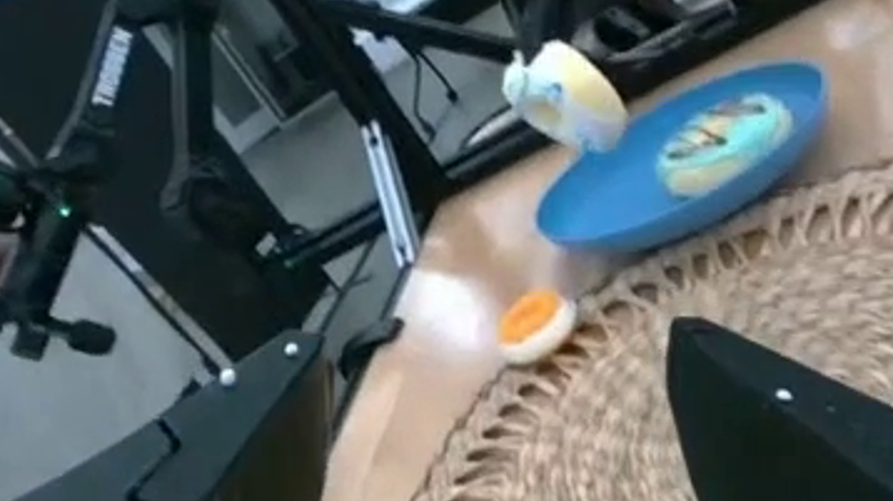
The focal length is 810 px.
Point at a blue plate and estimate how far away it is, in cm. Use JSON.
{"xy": [607, 210], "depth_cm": 52.8}
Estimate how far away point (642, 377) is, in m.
0.383
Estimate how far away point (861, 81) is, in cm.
51.0
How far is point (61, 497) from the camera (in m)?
0.059
